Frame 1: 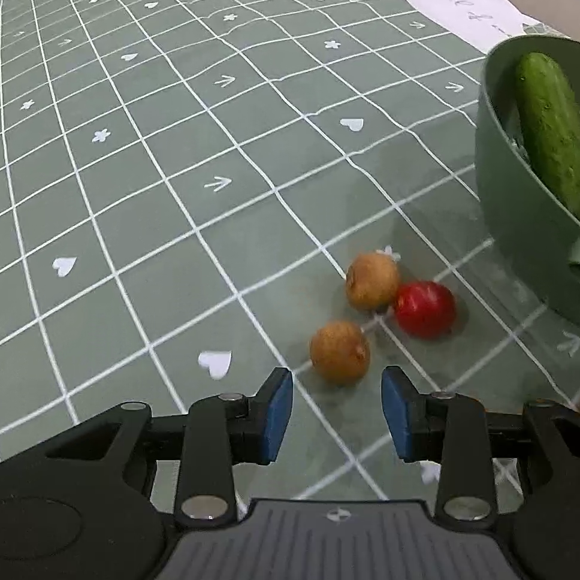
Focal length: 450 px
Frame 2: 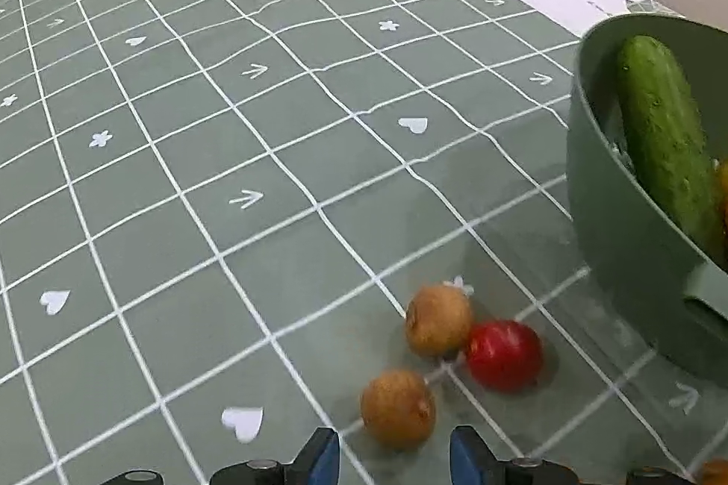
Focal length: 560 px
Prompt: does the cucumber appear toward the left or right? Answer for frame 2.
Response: right

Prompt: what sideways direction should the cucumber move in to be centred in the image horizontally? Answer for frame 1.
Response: left

